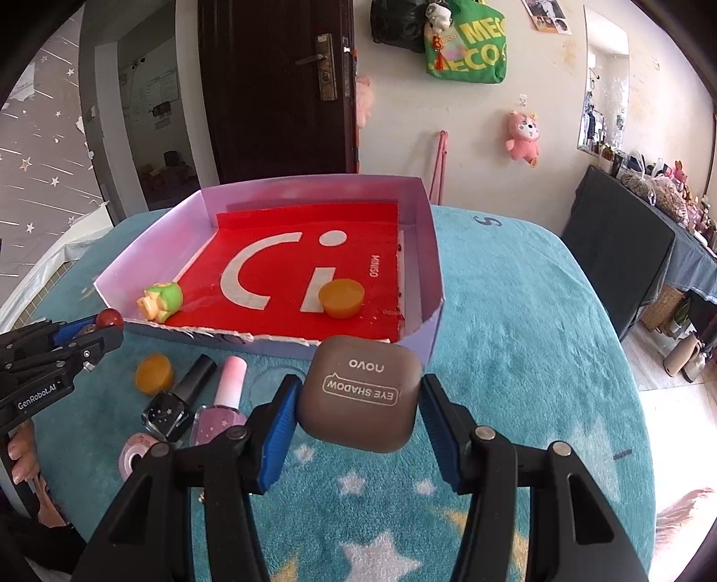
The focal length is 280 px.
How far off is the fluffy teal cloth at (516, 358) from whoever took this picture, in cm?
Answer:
Approximately 18.8 centimeters.
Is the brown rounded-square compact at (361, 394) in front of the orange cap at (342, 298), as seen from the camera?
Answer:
Yes.
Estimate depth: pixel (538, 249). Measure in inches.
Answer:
Approximately 11.9 inches.
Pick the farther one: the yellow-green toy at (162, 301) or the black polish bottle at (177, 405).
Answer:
The yellow-green toy.
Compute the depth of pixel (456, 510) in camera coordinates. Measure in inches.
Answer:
Approximately 4.6 inches.
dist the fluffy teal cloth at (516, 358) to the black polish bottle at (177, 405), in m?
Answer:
Approximately 0.250 meters.
